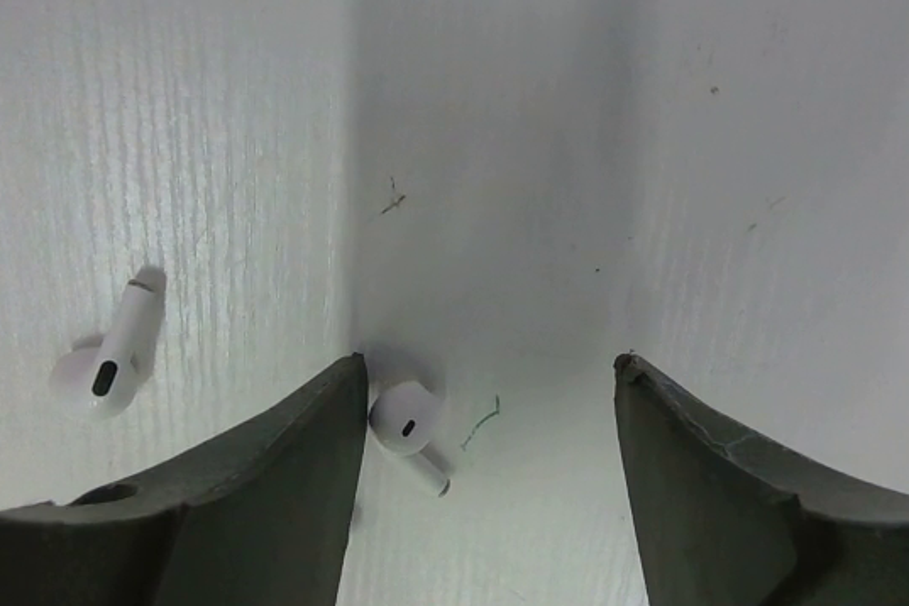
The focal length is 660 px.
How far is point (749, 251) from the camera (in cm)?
15.3
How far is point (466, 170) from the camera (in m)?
0.138
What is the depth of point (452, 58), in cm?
13.0
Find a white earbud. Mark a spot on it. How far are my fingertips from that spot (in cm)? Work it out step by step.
Where the fingertips would meet: at (491, 368), depth ≈ 14.9 cm
White earbud: at (95, 383), depth ≈ 13.1 cm
Ahead = object depth − fingertip depth = 13.1 − 14.9 = -1.8 cm
Right of the fingertips ≈ -7.9 cm
Down from the fingertips ≈ 0.1 cm
Distance = √(ahead² + right² + down²) = √((-1.8)² + (-7.9)² + 0.1²) = 8.1 cm
